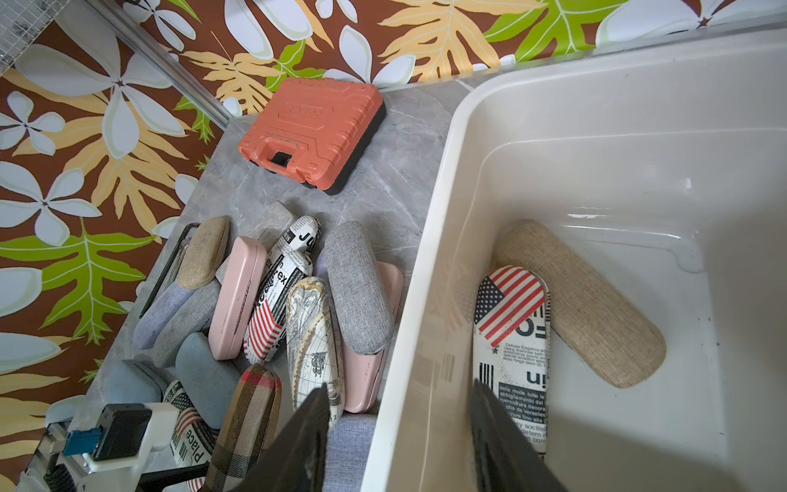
- the plaid case at x=247, y=433 lateral side vs the fingertips: left
- the plaid case at x=247, y=433 forward offset from the gripper tips along the approach axis: 12.3cm
